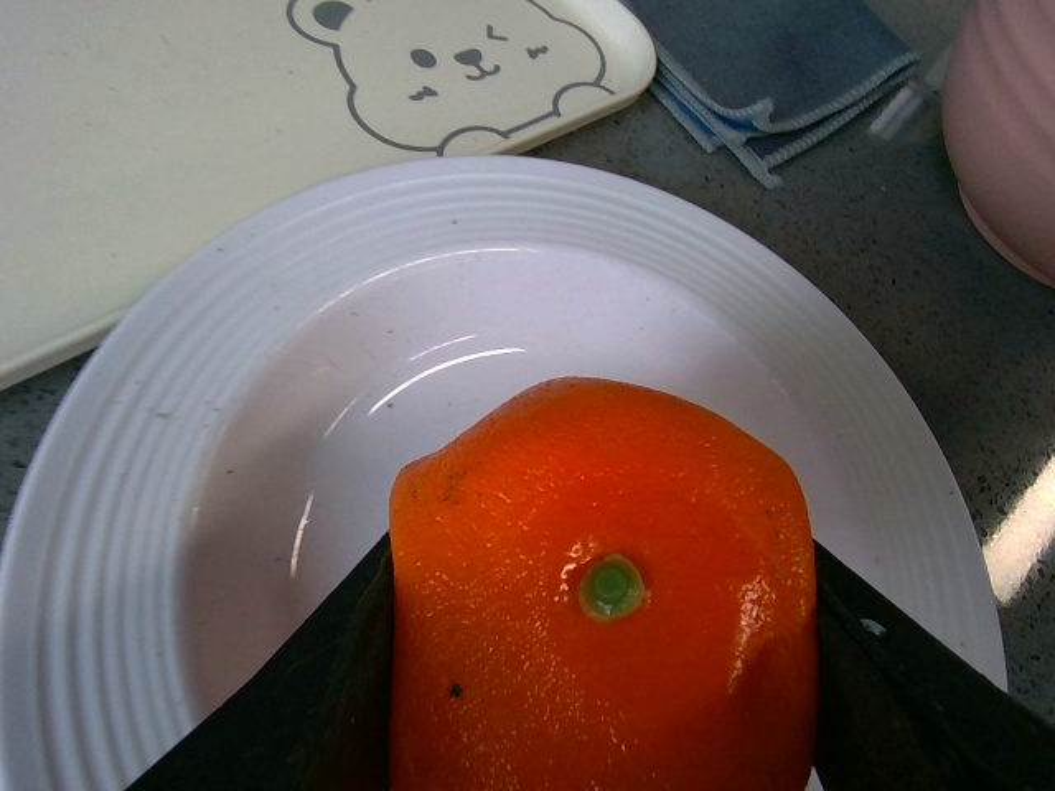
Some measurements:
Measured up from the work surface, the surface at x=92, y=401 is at 0.033 metres.
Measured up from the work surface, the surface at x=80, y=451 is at 0.033 metres.
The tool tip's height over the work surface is 0.070 metres.
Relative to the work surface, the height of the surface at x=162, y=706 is 0.029 metres.
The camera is 0.166 metres above the work surface.
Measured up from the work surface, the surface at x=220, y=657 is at 0.022 metres.
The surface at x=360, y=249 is 0.031 metres above the work surface.
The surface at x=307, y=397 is 0.019 metres above the work surface.
